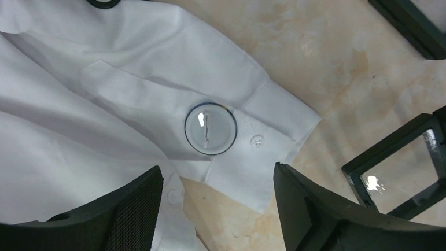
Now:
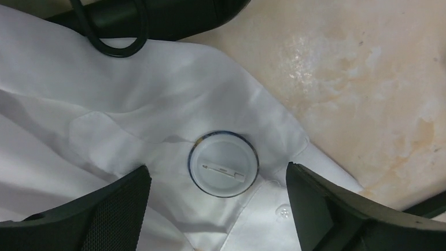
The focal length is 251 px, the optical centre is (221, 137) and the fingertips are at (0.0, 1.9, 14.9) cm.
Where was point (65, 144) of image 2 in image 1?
[78, 84]
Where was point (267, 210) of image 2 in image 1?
[243, 139]
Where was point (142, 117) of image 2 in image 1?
[131, 59]
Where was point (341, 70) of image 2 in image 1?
[277, 13]
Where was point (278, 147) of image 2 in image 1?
[244, 84]
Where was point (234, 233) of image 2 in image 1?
[216, 160]
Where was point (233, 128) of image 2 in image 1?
[205, 71]
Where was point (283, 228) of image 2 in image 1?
[259, 157]
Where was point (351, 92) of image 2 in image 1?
[289, 31]
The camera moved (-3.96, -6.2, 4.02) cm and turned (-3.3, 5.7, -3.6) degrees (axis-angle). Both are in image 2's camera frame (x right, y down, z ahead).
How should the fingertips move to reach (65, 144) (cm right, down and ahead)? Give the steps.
Match in image 1: (78, 84)
Lens distortion: small
Corrected for the turn = (78, 84) rotated by (3.3, -5.7, 3.6) degrees = (45, 54)
Parallax in y = 54 - 144 = -90 px
Pixels from centre = 54 - 137 = -83 px
Depth = (focal length * move down - pixels from centre * move ahead) / parallax = (251 * (-6.2) - (-83) * 4.02) / (-90) = (-1556.2 - (-333.66)) / (-90) = -1222.54 / (-90) = 13.6 cm
Right of the camera = (x - centre x) * depth / focal length = (65 - 221) * 13.6 / 251 = -8.5 cm
Down from the camera = (y - centre y) * depth / focal length = (144 - 137) * 13.6 / 251 = 0.4 cm
From the fingertips = (right, down, depth) - fingertips = (-8.5, 0.4, 13.6) - (0.0, 1.9, 14.9) = (-8.5, -1.5, -1.3) cm
Between the fingers? no
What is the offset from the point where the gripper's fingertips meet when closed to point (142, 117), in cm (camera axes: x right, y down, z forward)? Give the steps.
Match in image 1: (131, 59)
Lens distortion: small
Corrected for the turn = (131, 59) rotated by (3.3, -5.7, 3.6) degrees = (105, 32)
Parallax in y = 32 - 117 = -85 px
Pixels from centre = 32 - 137 = -105 px
Depth = (focal length * move down - pixels from centre * move ahead) / parallax = (251 * (-6.2) - (-105) * 4.02) / (-85) = (-1556.2 - (-422.1)) / (-85) = -1134.1 / (-85) = 13.3 cm
Right of the camera = (x - centre x) * depth / focal length = (142 - 221) * 13.3 / 251 = -4.2 cm
Down from the camera = (y - centre y) * depth / focal length = (117 - 137) * 13.3 / 251 = -1.1 cm
From the fingertips = (right, down, depth) - fingertips = (-4.2, -1.1, 13.3) - (0.0, 1.9, 14.9) = (-4.2, -3.0, -1.6) cm
Between the fingers? no
